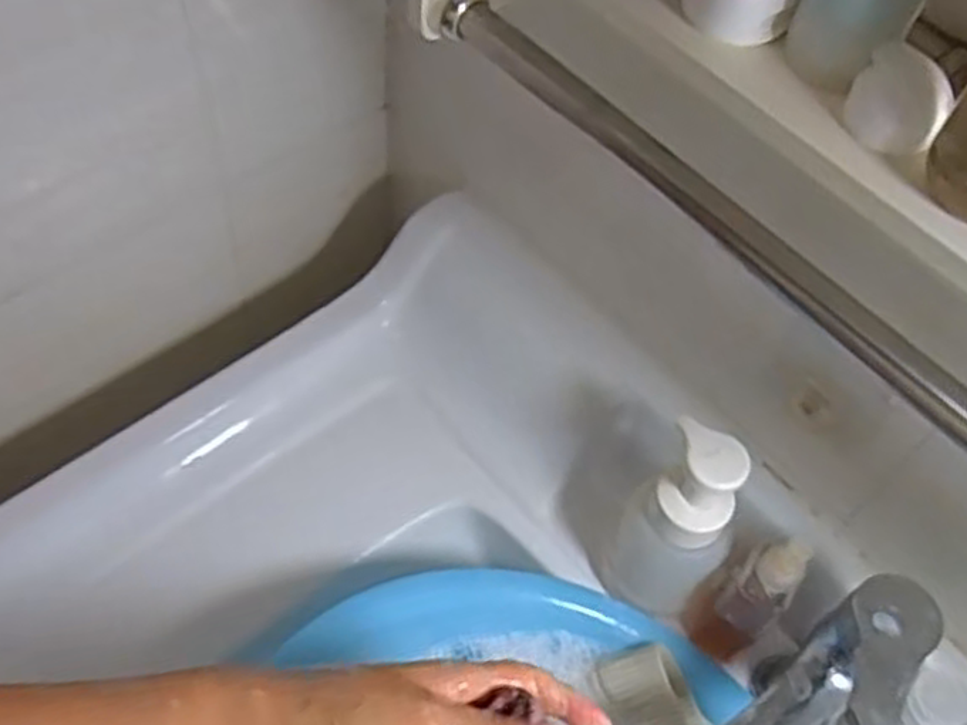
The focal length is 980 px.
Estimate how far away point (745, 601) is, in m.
0.544
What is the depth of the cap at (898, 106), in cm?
32.3
